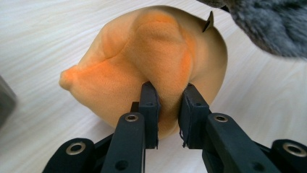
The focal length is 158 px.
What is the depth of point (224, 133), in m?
0.062
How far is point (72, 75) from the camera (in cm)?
11.8
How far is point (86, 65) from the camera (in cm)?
11.8
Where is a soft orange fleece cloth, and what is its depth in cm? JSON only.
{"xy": [152, 61], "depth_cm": 9.2}
